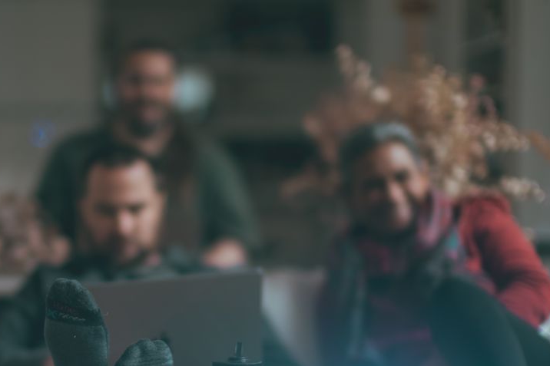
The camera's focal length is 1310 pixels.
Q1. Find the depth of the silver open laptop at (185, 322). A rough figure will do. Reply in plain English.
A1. Looking through the camera, the silver open laptop at (185, 322) is about 2.4 meters away.

